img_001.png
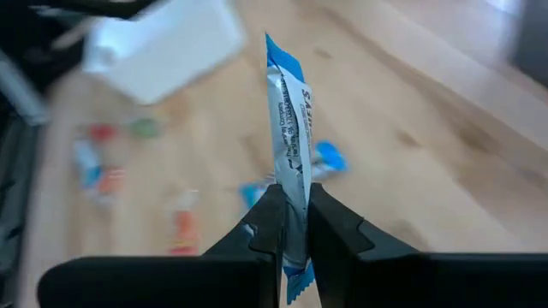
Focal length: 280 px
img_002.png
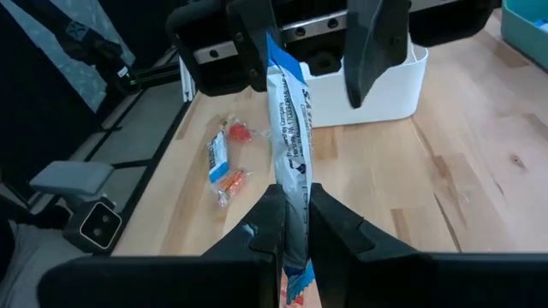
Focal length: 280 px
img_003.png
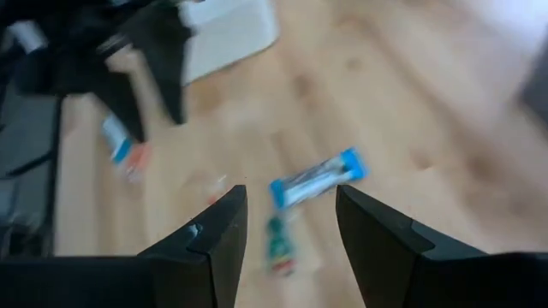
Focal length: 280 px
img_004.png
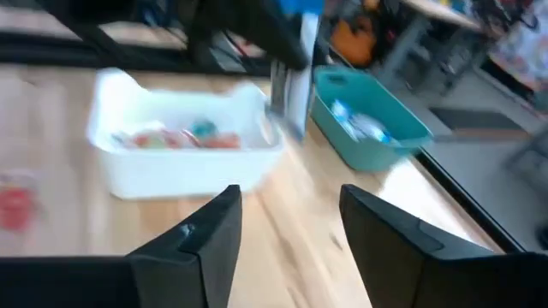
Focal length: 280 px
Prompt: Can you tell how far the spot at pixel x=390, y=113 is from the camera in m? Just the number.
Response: 0.53

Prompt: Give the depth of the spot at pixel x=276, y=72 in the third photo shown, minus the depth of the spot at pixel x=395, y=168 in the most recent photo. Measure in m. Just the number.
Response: -0.13

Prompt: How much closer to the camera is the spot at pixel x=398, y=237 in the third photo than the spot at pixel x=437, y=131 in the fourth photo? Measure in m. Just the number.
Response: 2.53

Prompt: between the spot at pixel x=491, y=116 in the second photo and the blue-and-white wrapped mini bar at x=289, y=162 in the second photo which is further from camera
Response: spot at pixel x=491, y=116 in the second photo

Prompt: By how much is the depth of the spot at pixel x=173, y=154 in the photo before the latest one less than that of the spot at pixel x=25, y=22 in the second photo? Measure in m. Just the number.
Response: 1.70

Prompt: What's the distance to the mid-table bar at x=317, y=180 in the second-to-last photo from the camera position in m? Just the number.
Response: 0.28

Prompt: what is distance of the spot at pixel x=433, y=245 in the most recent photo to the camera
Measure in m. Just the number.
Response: 0.06

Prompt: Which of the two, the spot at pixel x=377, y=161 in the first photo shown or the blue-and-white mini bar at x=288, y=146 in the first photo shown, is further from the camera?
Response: spot at pixel x=377, y=161 in the first photo shown

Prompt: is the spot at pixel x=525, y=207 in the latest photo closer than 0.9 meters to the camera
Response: no

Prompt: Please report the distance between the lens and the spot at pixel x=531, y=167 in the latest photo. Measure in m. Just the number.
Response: 2.65

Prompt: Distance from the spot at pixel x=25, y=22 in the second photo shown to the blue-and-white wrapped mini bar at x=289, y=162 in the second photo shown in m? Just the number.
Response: 2.86

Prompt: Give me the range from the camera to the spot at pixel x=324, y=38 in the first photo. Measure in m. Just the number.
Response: 0.32

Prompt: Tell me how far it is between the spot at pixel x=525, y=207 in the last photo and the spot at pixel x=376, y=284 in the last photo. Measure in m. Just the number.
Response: 2.82

